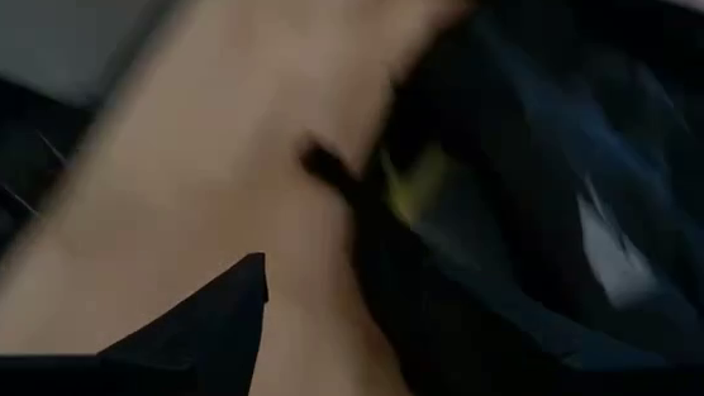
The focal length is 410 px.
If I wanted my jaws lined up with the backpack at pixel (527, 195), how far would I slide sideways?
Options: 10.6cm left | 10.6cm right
10.6cm right

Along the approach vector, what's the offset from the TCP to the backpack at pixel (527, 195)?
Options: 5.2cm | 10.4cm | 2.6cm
10.4cm

